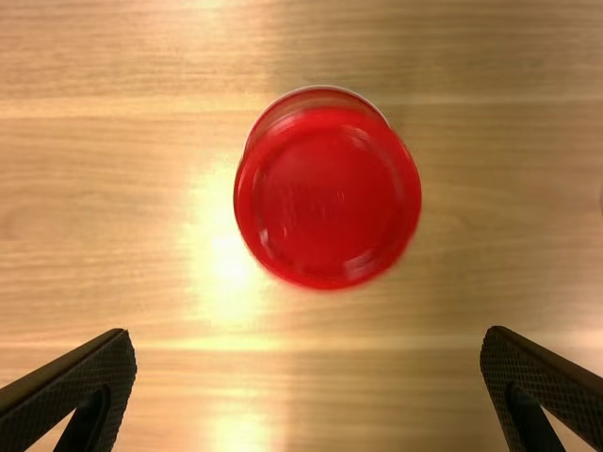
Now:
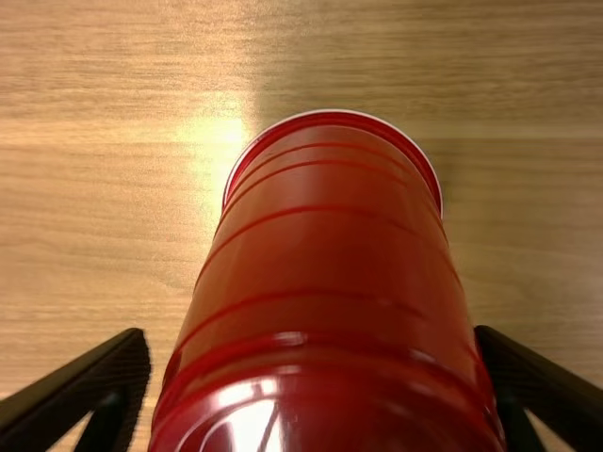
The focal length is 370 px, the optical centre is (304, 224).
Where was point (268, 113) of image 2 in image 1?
[279, 89]
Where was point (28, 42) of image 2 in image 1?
[118, 42]
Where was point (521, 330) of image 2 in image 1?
[466, 254]
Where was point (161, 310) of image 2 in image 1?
[189, 250]
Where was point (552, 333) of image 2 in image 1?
[489, 256]
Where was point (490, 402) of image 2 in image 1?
on the gripper
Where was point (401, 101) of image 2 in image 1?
[366, 79]
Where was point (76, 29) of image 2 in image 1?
[152, 33]
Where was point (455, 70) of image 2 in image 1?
[399, 59]
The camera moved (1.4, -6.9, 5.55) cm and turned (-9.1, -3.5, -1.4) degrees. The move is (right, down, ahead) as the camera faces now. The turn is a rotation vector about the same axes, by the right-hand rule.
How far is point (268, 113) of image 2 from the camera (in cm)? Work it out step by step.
In image 1: (279, 89)
Lens distortion: small
With the camera's turn undone = (279, 89) rotated by (9.1, 3.5, 1.4) degrees = (305, 18)
Disparity in y = 18 − 113 = -95 px
Pixels from centre = 18 − 224 = -206 px
Depth = (focal length × move down − pixels from centre × move ahead) / disparity = (370 × (-6.9) − (-206) × 5.55) / (-95) = (-2553 − (-1143.3)) / (-95) = -1409.7 / (-95) = 14.8 cm
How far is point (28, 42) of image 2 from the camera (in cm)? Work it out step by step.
In image 1: (118, 42)
Lens distortion: small
With the camera's turn undone = (118, 42) rotated by (9.1, 3.5, 1.4) degrees = (134, -36)
Disparity in x = 134 − 28 = 106 px
Pixels from centre = 134 − 304 = -170 px
Depth = (focal length × move right − pixels from centre × move ahead) / disparity = (370 × 1.4 − (-170) × 5.55) / 106 = (518 − (-943.5)) / 106 = 1461.5 / 106 = 13.8 cm
